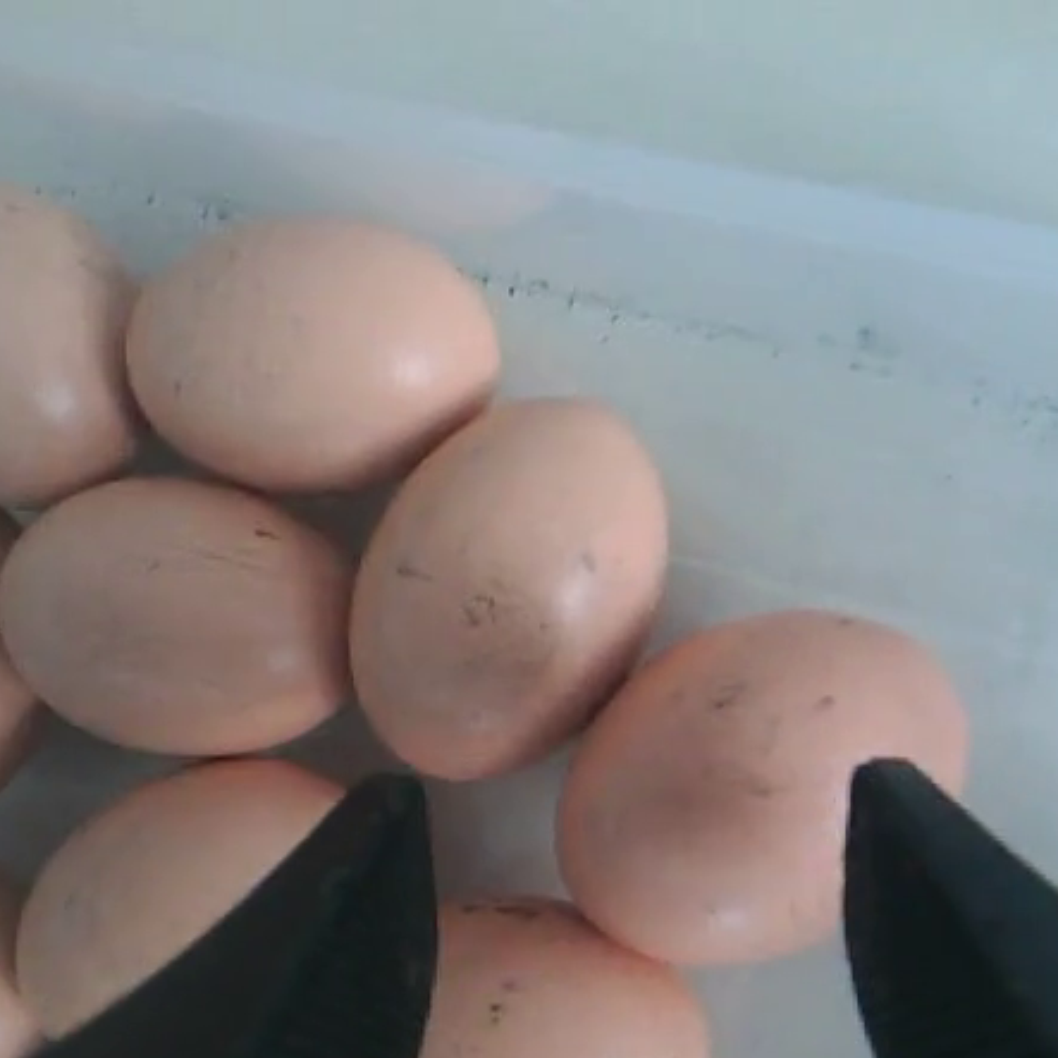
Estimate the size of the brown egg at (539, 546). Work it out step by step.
Actual size ≈ 5.4 cm
Endpoints: (386, 738), (631, 432)
Size in the image = √((631 − 386)² + (738 − 432)²) = 392 px
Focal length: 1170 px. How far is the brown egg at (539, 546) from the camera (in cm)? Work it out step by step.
Distance = focal length × actual size ÷ size in the image = 1170 × 5.4 ÷ 392 = 16.1 cm
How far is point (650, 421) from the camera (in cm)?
19.8
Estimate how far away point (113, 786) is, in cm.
21.3
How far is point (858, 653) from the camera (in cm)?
14.6
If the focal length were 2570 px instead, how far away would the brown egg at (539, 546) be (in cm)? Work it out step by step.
Distance = focal length × actual size ÷ size in the image = 2570 × 5.4 ÷ 392 = 35.4 cm
